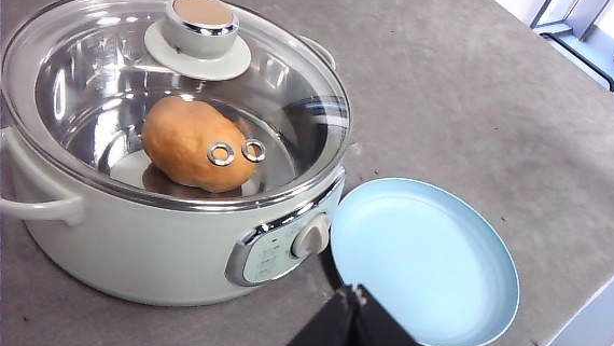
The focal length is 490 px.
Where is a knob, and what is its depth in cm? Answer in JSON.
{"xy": [309, 241], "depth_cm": 36.8}
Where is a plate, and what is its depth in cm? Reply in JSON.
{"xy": [407, 239], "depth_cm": 50.8}
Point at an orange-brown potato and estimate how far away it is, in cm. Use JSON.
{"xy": [180, 128], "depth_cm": 37.4}
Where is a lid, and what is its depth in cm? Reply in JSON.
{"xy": [82, 78], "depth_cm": 37.5}
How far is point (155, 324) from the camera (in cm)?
37.8
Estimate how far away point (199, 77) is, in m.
0.32
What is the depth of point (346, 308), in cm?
11.3
